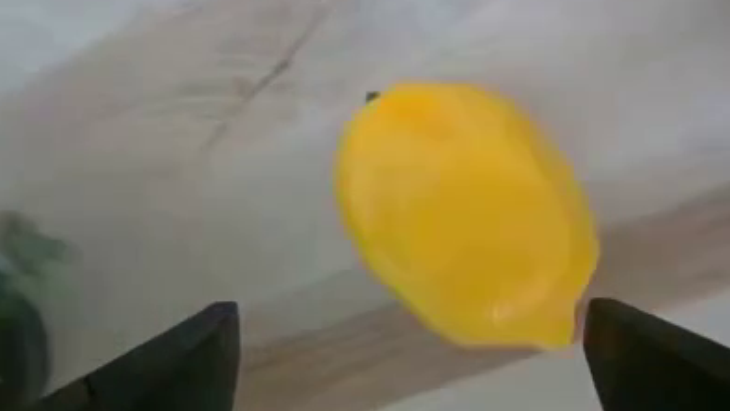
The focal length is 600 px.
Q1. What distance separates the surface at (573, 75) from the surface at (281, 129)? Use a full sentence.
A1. The surface at (281, 129) lies at a distance from the surface at (573, 75) of about 8.1 centimeters.

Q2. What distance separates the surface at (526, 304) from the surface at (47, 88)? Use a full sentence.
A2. The surface at (47, 88) lies at a distance from the surface at (526, 304) of about 15.0 centimeters.

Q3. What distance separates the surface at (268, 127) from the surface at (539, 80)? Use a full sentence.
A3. The surface at (539, 80) lies at a distance from the surface at (268, 127) of about 7.6 centimeters.

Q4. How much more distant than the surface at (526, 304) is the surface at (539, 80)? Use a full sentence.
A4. Seen from the camera, the surface at (539, 80) lies further off than the surface at (526, 304) by about 3.2 centimeters.

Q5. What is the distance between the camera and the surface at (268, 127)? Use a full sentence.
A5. The camera is separated from the surface at (268, 127) by 17.3 centimeters.

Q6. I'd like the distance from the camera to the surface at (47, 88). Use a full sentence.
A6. The surface at (47, 88) appears at a camera distance of 17.9 centimeters.

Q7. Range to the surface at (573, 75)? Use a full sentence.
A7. The surface at (573, 75) is at a depth of 16.0 centimeters.

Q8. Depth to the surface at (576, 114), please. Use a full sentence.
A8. The range from the camera to the surface at (576, 114) is 16.2 centimeters.

